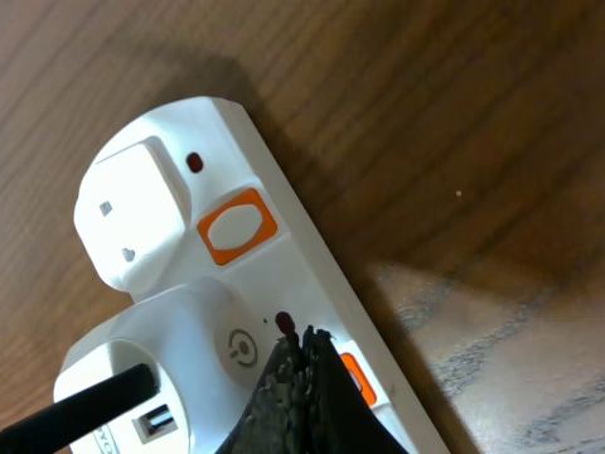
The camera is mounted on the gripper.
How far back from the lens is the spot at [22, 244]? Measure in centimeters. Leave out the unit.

21.4

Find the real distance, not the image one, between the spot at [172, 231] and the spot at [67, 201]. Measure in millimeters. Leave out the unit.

101

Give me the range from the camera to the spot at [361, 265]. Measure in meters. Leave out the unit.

0.129

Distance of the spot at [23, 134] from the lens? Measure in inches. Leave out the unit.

7.9

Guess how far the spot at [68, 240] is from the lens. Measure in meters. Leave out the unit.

0.195

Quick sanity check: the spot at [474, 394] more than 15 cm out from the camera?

no

